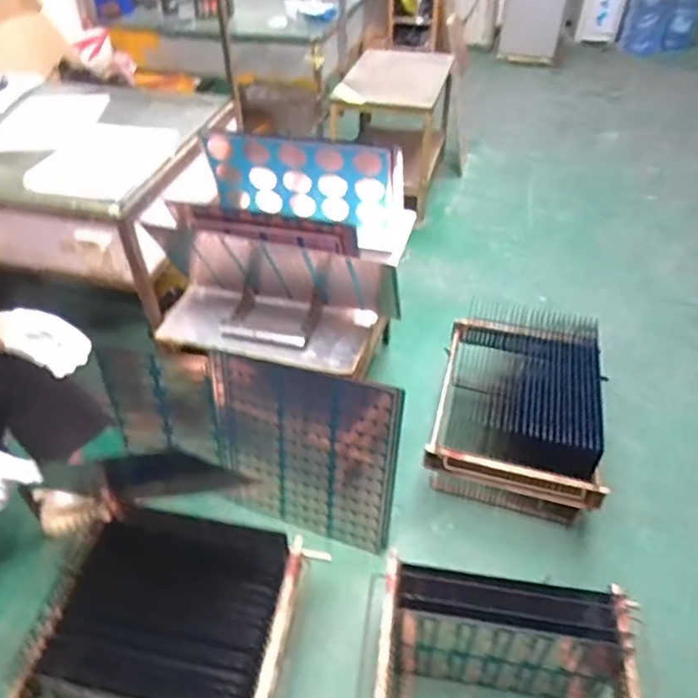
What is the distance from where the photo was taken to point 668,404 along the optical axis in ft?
6.262

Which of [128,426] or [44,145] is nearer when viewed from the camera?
[44,145]

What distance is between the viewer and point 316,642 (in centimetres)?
136.9

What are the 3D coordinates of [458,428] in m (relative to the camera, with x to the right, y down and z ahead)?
(0.271, 0.195, 1.470)

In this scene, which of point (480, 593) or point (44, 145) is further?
point (44, 145)

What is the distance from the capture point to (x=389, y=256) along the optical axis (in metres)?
1.610

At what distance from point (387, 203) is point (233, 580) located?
2.998ft

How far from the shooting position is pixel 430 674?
1.309 metres

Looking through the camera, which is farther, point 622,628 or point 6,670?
point 6,670

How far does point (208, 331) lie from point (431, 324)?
0.998m

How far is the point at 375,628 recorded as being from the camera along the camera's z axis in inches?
47.25

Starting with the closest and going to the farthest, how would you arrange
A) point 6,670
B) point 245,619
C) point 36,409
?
point 245,619 < point 36,409 < point 6,670

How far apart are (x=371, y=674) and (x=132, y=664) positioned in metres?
0.447

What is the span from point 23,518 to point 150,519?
51.2 centimetres

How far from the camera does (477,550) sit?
5.089ft

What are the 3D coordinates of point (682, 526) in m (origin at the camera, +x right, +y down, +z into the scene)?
(0.883, 0.467, 1.605)

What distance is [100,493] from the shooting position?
1264 millimetres

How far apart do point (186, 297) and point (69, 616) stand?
2.314ft

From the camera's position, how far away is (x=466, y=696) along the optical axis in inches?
51.52

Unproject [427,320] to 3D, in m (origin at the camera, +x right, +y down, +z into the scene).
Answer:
(0.281, -0.106, 2.096)

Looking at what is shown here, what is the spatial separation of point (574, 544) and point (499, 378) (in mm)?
506

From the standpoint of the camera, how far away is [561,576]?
1.520m

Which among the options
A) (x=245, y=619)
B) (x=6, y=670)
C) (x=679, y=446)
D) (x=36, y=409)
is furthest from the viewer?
(x=679, y=446)
